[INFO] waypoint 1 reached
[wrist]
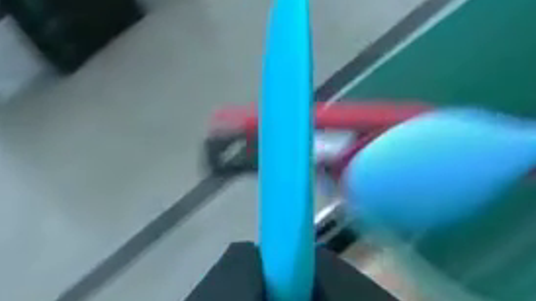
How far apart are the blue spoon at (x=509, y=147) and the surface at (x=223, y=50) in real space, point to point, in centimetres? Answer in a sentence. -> The Euclidean distance from the blue spoon at (x=509, y=147) to the surface at (x=223, y=50) measures 202 centimetres.
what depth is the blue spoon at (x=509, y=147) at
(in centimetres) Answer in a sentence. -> Relative to the camera, the blue spoon at (x=509, y=147) sits at a depth of 34 centimetres.
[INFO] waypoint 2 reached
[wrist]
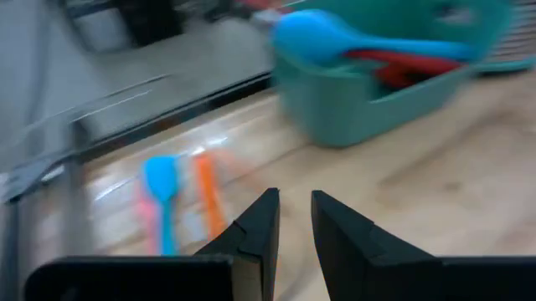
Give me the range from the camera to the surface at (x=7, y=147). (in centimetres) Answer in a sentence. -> From the viewpoint of this photo, the surface at (x=7, y=147) is 34 centimetres away.
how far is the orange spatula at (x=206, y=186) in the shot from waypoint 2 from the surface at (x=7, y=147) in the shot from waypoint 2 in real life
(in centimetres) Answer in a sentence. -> The estimated distance from the orange spatula at (x=206, y=186) in the shot from waypoint 2 to the surface at (x=7, y=147) in the shot from waypoint 2 is 26 centimetres.
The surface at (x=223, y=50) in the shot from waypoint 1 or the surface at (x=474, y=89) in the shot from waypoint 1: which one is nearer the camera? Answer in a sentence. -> Of the surface at (x=474, y=89) in the shot from waypoint 1 and the surface at (x=223, y=50) in the shot from waypoint 1, the one nearer the lens is the surface at (x=474, y=89) in the shot from waypoint 1.
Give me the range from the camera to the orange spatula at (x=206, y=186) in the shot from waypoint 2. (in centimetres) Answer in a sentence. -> The photo places the orange spatula at (x=206, y=186) in the shot from waypoint 2 at a depth of 32 centimetres.
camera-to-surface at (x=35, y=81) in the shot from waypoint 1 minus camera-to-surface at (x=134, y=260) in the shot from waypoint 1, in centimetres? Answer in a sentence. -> Seen from the camera, the surface at (x=35, y=81) in the shot from waypoint 1 lies further off than the surface at (x=134, y=260) in the shot from waypoint 1 by about 98 centimetres.
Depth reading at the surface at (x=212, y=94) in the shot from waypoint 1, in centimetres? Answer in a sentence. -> The surface at (x=212, y=94) in the shot from waypoint 1 has a depth from the camera of 214 centimetres.
